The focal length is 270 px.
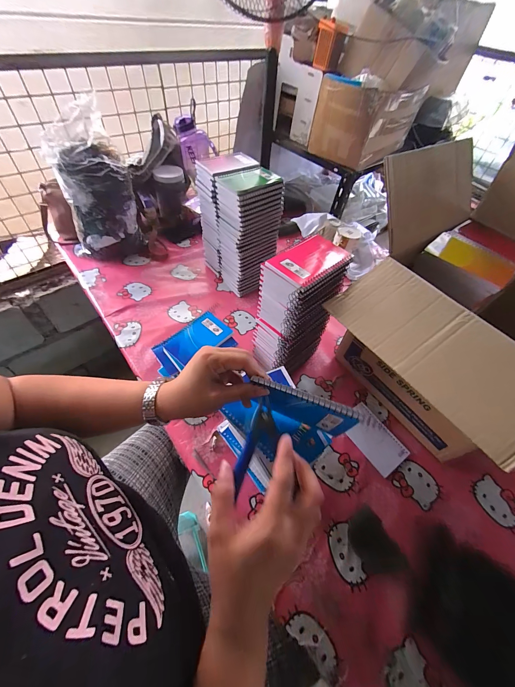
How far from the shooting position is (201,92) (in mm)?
970

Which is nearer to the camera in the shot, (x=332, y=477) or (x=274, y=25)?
(x=332, y=477)

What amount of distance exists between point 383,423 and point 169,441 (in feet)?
1.524

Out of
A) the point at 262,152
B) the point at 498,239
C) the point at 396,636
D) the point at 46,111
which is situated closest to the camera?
the point at 396,636

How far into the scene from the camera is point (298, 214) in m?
1.014

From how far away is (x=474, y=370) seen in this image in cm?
34.5

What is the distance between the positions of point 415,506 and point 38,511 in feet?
1.820

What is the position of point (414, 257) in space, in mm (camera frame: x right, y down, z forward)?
(285, -157, 496)

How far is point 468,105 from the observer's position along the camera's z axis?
3.798 ft

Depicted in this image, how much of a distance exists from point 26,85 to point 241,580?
1.121 m

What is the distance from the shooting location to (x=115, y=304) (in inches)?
28.42

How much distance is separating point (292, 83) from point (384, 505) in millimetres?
1333

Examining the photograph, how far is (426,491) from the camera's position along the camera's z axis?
503 millimetres

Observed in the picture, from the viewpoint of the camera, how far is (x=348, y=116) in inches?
34.88

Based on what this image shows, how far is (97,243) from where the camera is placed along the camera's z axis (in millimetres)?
769

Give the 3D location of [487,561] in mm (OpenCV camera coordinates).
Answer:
(359, 342, 426)

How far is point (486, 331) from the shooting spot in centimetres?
36.2

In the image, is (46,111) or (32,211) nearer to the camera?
(46,111)

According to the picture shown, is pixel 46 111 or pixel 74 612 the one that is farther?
pixel 46 111

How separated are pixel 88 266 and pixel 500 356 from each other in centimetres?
95.0

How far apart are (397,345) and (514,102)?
63.04 inches

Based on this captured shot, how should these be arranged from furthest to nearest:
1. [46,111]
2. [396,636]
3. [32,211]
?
[32,211]
[46,111]
[396,636]

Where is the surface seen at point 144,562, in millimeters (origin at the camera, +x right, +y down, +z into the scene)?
(-101, 194, 242)
